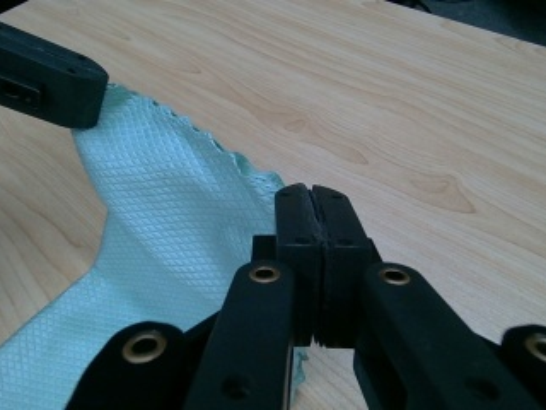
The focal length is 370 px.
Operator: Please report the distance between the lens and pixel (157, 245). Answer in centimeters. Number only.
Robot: 15.4
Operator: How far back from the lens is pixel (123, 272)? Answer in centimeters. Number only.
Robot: 18.6
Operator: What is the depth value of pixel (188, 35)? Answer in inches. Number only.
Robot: 13.6
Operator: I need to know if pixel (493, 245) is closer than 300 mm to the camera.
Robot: yes
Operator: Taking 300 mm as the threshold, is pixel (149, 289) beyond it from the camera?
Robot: no
